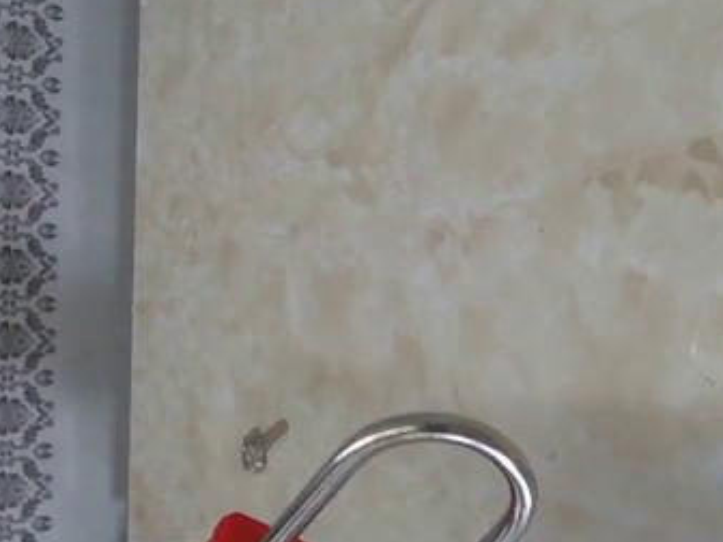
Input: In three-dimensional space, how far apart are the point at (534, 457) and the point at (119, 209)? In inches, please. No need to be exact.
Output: My estimate is 21 in.
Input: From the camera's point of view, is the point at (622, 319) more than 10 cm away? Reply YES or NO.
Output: YES
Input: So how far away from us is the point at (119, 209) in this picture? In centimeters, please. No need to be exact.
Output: I'd say 75 cm.
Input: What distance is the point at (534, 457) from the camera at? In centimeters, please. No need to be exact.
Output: Roughly 31 cm from the viewpoint.
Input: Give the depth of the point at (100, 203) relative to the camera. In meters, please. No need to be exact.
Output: That's 0.74 m.
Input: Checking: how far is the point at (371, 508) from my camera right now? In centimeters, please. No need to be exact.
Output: It's about 39 cm away.
